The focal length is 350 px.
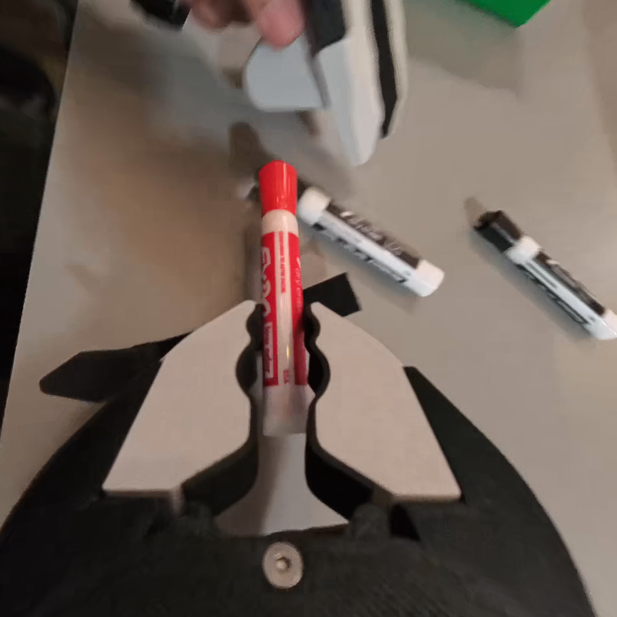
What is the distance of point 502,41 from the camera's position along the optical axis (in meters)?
0.33

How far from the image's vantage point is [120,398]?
79 mm

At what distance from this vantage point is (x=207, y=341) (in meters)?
0.10

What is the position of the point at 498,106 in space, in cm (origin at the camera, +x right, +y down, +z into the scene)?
(15.2, -16.2, 30.3)

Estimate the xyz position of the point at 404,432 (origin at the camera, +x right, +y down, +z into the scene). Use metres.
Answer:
(0.021, 0.028, 0.077)

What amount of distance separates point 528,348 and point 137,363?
0.787 feet

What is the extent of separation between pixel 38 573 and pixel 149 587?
0.02 meters

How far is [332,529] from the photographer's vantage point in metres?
0.16

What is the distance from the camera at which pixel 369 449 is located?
0.237ft

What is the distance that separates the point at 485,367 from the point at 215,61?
0.25 meters

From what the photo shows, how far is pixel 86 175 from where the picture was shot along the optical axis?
6.77 inches

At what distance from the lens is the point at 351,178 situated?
0.23 meters

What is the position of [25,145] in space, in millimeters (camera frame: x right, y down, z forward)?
(-220, -125, 258)

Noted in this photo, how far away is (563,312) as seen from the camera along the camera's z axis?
262mm

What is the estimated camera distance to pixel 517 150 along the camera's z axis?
0.29 meters

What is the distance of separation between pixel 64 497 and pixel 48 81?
120.0 cm
